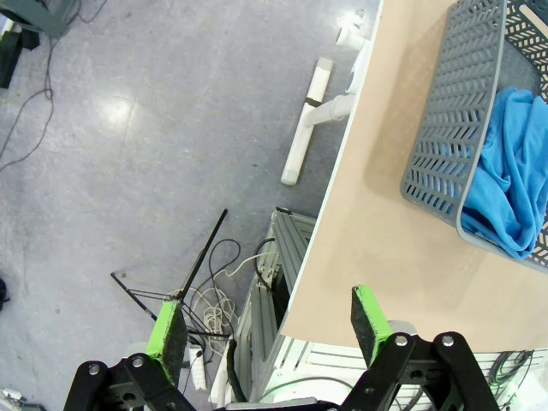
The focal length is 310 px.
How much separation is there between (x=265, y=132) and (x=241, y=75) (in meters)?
0.24

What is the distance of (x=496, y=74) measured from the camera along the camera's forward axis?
0.20m

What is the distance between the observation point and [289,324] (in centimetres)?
37.7

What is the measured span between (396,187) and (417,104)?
0.10 metres

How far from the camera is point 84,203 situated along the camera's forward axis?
1165 millimetres

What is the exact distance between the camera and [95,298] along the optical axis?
4.155 ft

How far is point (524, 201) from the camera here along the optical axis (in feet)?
0.76

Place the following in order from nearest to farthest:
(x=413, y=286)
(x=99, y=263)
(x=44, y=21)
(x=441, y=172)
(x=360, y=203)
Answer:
(x=441, y=172)
(x=360, y=203)
(x=413, y=286)
(x=44, y=21)
(x=99, y=263)

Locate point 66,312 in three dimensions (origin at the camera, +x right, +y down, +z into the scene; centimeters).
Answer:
(-106.2, 54.0, 127.2)

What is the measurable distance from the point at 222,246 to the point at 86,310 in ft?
2.60

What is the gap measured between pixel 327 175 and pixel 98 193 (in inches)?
37.87

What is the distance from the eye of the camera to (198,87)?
1.11 meters

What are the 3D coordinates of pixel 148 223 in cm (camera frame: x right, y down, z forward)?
(-51.6, 6.7, 120.8)

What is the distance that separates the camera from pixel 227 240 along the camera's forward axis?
1.25 m

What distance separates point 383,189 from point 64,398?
2.23 m

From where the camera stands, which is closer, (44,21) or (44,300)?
(44,21)

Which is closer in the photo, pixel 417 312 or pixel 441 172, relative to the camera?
pixel 441 172

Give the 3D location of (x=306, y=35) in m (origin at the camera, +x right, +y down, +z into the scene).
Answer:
(0.132, -0.680, 1.090)

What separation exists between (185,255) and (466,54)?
47.48 inches

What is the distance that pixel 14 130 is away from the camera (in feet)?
3.47

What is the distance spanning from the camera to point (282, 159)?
3.931 feet

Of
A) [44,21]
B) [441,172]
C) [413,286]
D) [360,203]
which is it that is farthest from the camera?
[44,21]

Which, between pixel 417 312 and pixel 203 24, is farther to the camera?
pixel 203 24
